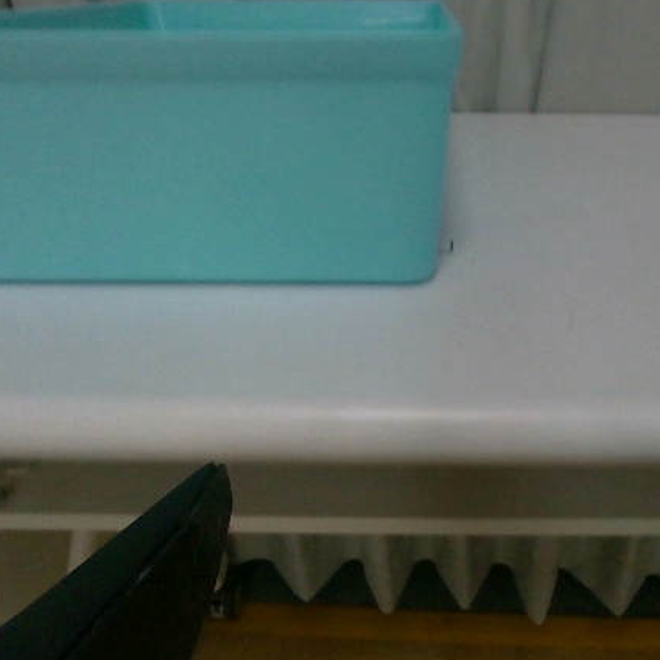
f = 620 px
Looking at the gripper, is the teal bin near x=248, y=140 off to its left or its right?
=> left
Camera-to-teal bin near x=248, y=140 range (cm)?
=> 27.0 centimetres
